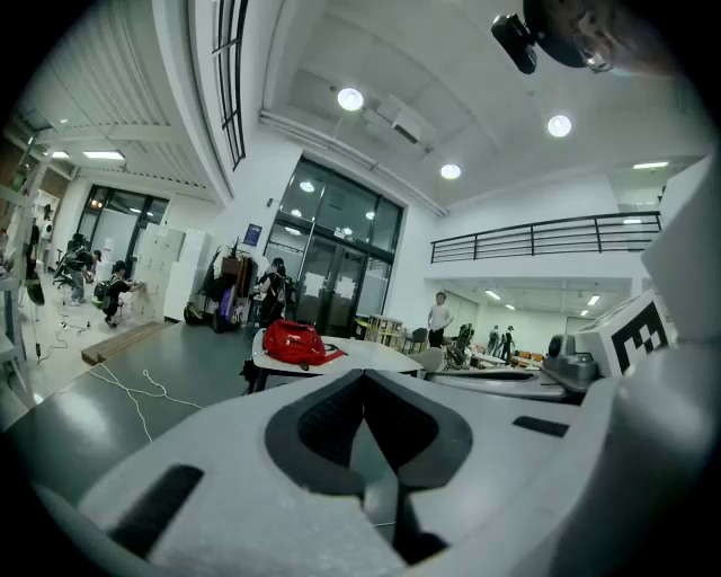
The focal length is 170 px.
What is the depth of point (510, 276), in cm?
322.2
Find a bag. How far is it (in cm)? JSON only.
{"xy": [295, 343], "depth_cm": 90.3}
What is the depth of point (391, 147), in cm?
361.3
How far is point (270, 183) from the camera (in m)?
3.135
